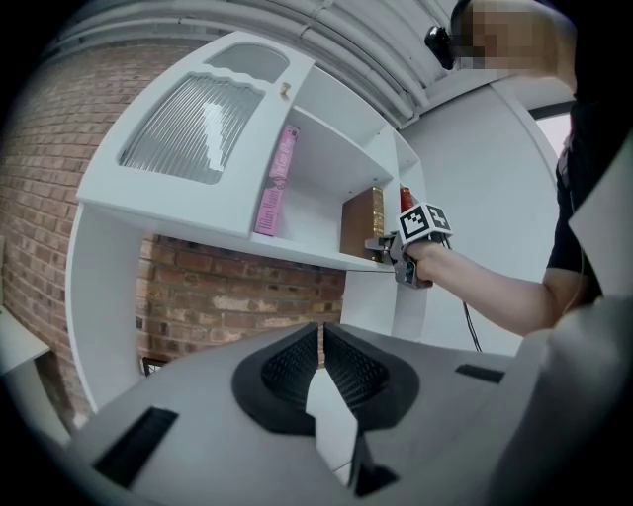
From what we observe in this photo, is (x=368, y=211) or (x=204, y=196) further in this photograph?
(x=368, y=211)

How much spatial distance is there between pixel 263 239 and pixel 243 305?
1.170 ft

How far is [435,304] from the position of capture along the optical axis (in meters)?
0.733

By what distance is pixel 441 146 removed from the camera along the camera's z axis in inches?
31.31

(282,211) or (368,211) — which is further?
(282,211)

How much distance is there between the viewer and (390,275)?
16.68 inches

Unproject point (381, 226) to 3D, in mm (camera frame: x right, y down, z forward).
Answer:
(181, -74, 412)

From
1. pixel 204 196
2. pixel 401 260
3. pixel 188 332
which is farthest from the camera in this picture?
pixel 188 332

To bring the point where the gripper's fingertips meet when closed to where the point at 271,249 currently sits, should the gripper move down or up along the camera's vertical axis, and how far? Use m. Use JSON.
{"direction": "up", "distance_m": 0.058}

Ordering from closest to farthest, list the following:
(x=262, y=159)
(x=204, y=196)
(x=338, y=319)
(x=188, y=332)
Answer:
(x=204, y=196) → (x=262, y=159) → (x=188, y=332) → (x=338, y=319)

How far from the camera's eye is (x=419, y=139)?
957mm

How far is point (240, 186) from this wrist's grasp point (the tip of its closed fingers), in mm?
203

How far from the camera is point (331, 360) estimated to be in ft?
0.309

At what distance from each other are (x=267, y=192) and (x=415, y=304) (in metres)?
0.695

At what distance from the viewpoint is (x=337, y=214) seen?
608 millimetres

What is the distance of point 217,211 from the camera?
170 millimetres

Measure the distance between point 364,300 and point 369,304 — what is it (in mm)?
25

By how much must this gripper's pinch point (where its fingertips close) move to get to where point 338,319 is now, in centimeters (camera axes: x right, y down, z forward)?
(8.6, 26.8, 55.9)

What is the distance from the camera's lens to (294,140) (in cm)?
25.2

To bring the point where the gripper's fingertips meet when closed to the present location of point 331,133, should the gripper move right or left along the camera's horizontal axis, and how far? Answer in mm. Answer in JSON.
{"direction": "right", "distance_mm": 25}

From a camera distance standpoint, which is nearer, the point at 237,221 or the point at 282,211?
the point at 237,221

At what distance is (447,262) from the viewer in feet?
0.687

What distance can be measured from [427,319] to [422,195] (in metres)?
0.723

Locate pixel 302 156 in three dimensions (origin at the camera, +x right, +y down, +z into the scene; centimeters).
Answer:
(-5.2, -30.0, 42.0)

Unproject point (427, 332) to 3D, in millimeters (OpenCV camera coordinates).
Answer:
(661, 490, 726)

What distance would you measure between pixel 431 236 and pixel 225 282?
56.4cm

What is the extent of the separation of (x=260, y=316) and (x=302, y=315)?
0.543 feet
